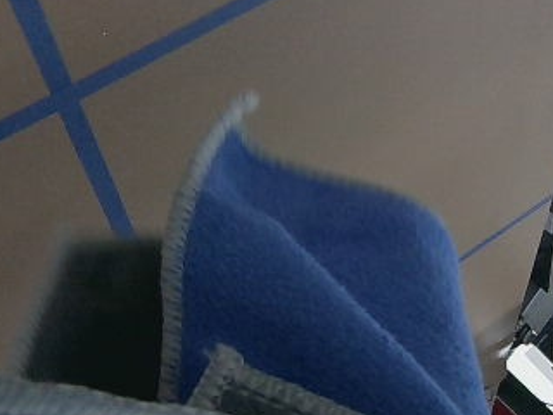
**Estimate the extra distance from the camera to pixel (159, 165) compared with pixel (154, 16).
A) 6.4 cm B) 3.3 cm C) 0.9 cm D) 1.7 cm**
A

**Estimate the extra distance from the camera to pixel (458, 197) compared with pixel (429, 40).
A) 17.2 cm B) 25.8 cm**
A

**Estimate the extra distance from the camera to pixel (460, 175) compared with pixel (61, 154).
A) 25.9 cm B) 13.8 cm C) 90.4 cm D) 48.3 cm**
A

**Estimate how far from the lens pixel (351, 7) is.
A) 25.0 cm B) 8.8 cm C) 14.8 cm D) 42.2 cm**
D

**How much is the distance from pixel (154, 16) to pixel (61, 154)?
A) 3.7 cm B) 7.6 cm**
B

**I'm wondering how far pixel (429, 40) is from pixel (351, 7).
A) 8.1 cm B) 14.8 cm**
A

